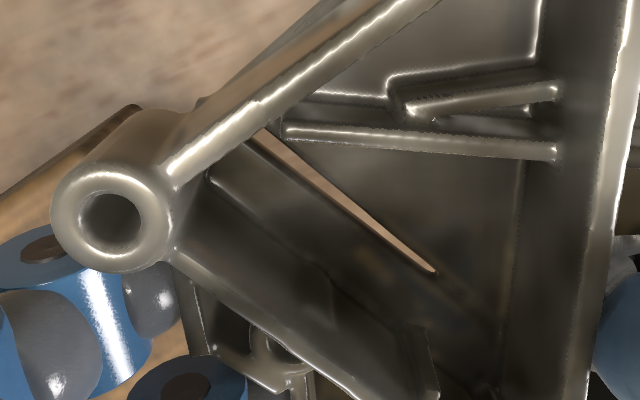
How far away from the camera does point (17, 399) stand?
7.3 cm

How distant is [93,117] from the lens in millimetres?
219

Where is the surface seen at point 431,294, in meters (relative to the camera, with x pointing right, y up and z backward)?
(0.022, -0.019, -0.118)

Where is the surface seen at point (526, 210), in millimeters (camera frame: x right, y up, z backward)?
(37, -2, -109)

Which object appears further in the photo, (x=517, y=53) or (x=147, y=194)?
(x=517, y=53)

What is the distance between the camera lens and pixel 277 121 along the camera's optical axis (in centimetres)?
10.4

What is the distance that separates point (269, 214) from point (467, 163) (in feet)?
0.122

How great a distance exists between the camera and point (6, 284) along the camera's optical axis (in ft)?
0.274

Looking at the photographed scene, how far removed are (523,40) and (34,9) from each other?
0.562ft

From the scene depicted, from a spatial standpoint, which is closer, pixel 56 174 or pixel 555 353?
pixel 555 353

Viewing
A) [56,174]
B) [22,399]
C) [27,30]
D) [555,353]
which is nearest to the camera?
[22,399]

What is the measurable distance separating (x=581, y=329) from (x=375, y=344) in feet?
0.115

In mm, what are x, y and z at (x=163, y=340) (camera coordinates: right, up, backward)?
(-48, -43, -185)

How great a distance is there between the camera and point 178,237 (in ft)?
0.283

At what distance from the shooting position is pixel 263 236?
10.9cm

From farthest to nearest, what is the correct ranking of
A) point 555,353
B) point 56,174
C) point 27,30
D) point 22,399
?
1. point 27,30
2. point 56,174
3. point 555,353
4. point 22,399

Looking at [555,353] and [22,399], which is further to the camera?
[555,353]

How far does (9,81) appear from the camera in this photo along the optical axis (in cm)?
21.4

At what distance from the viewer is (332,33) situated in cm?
7.8

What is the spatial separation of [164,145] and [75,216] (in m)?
0.017

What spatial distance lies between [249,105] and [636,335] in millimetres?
64

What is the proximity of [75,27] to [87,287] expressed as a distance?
14.9cm

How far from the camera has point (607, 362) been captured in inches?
3.59
